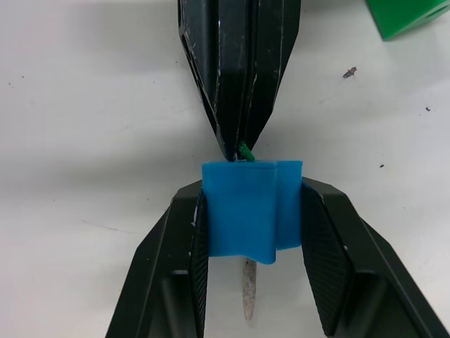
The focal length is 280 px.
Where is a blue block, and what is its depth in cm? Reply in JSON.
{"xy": [252, 196], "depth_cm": 8.0}
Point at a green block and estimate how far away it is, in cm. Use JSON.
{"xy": [396, 17], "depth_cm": 11.0}
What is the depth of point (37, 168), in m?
0.10
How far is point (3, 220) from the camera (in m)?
0.09
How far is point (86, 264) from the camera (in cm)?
9.6
